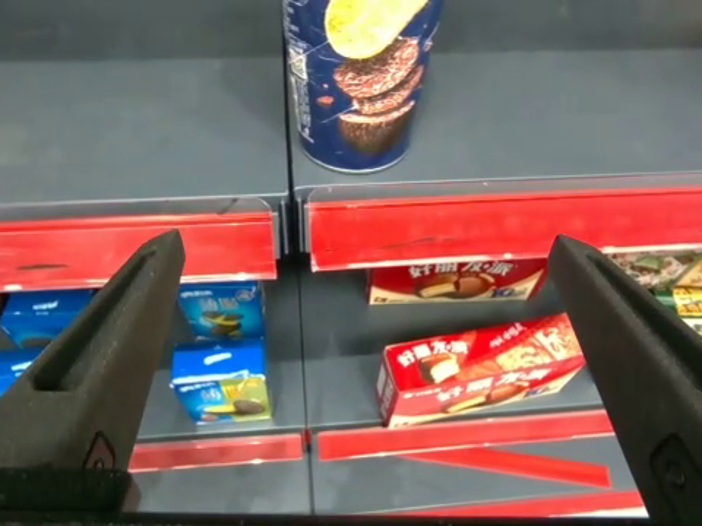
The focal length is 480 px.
Comparing point [363, 436] and point [234, 105], the more distant object is point [363, 436].
Comparing point [51, 316] and point [480, 206], the more distant object is point [51, 316].
Comparing point [350, 215] and point [405, 354], the more distant object is point [405, 354].
The image puts point [47, 326] at a depth of 51 centimetres.
In the real scene, point [363, 436] and point [234, 105] are separated by 41 centimetres, point to point.
Taking depth into account, point [350, 215] and point [480, 206] are 7 centimetres apart.
Point [47, 326] lies at a distance from point [405, 354] of about 39 centimetres.
